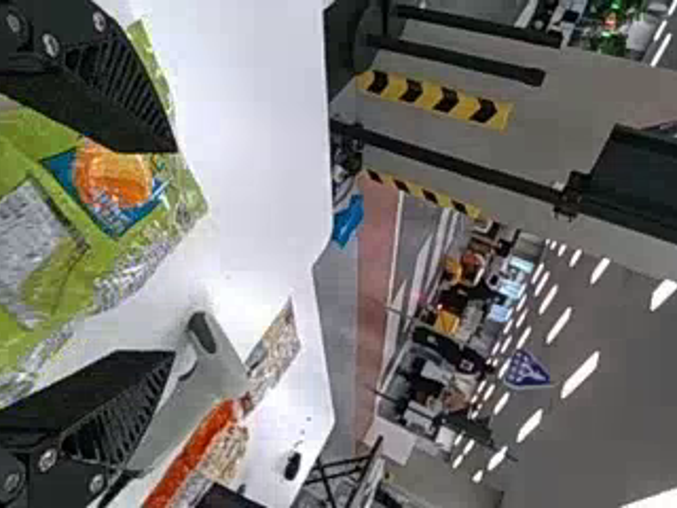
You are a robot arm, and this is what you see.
> Depth of point <519, 73> from the viewer?
201 centimetres, roughly.
> For point <510, 286> and point <64, 208>, which is farther from the camera?
Point <510, 286> is deeper.
> Which object has the greater depth, point <83, 333> or point <392, 191>?
I think point <392, 191>.
> Would you say point <301, 53> lies more than 30 centimetres from where the camera is?
yes
